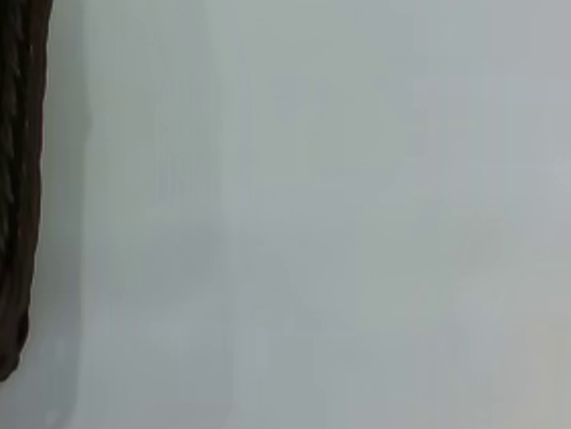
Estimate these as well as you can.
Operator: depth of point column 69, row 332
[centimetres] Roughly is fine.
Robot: ~48 centimetres
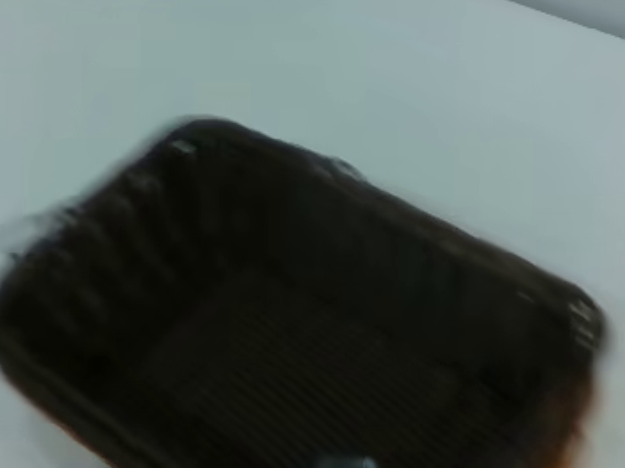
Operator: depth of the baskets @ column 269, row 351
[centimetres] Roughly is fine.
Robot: ~70 centimetres
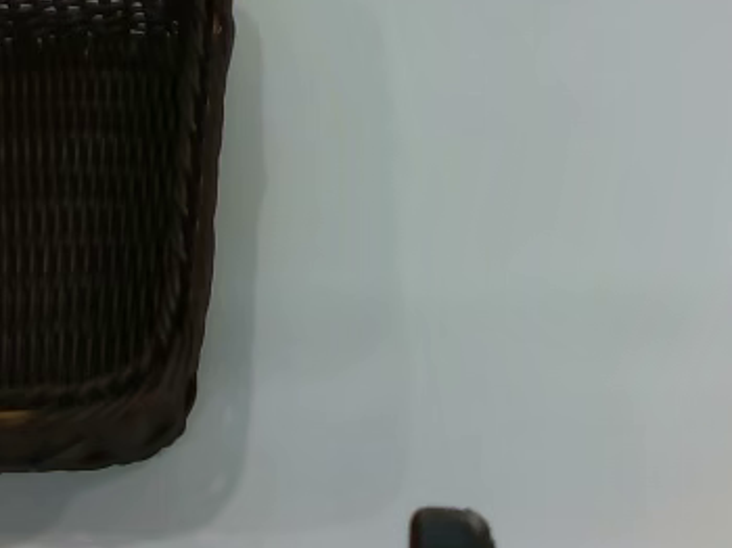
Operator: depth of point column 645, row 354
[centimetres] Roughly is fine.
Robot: ~50 centimetres
